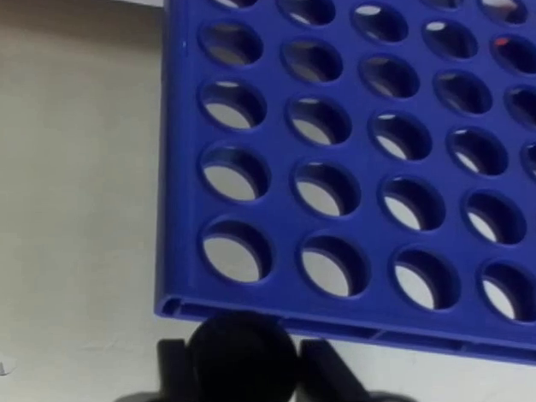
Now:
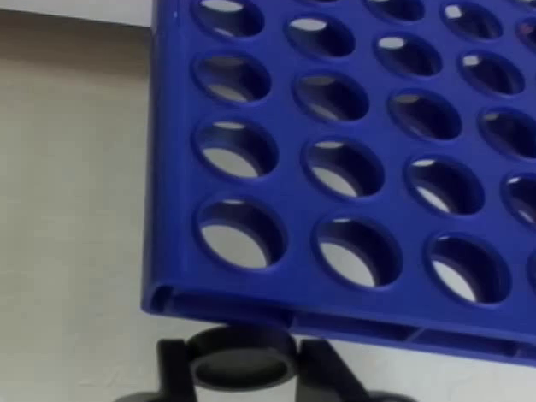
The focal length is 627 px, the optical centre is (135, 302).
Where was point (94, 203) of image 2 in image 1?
[103, 178]
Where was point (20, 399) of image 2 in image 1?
[34, 365]
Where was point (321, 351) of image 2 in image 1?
on the gripper
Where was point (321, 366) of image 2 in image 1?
on the gripper
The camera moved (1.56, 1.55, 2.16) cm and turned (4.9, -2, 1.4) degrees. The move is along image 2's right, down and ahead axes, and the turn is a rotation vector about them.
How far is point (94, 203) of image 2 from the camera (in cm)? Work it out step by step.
Match in image 1: (103, 178)
Lens distortion: small
With the camera's turn undone = (103, 178) rotated by (-4.9, 2, -1.4) degrees = (123, 234)
Disparity in y = 234 − 203 = 31 px
Pixels from centre = 234 − 302 = -68 px
Depth = (focal length × move down − pixels from centre × move ahead) / disparity = (627 × 1.55 − (-68) × 2.16) / 31 = (971.85 − (-146.88)) / 31 = 1118.73 / 31 = 36.1 cm
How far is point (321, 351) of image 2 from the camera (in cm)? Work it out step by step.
Match in image 1: it moves with the camera, so can't triangulate
Depth by eye ≈ 15.7 cm
